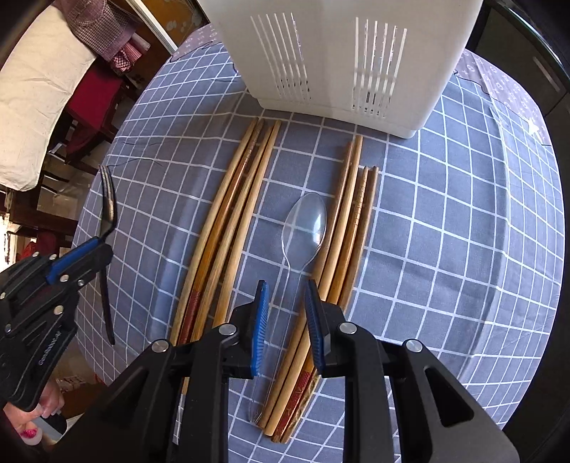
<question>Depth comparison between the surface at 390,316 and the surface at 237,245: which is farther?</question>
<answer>surface at 237,245</answer>
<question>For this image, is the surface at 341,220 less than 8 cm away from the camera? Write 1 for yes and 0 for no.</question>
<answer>0</answer>
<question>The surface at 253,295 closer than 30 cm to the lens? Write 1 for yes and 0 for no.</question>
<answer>1</answer>
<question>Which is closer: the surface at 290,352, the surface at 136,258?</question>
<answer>surface at 290,352</answer>
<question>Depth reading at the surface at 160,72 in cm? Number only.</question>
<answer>23.2</answer>
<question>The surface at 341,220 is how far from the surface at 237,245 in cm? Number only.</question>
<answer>7.6</answer>
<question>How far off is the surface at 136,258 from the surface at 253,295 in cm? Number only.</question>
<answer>12.8</answer>
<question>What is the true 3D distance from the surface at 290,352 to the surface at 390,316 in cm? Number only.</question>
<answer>7.4</answer>
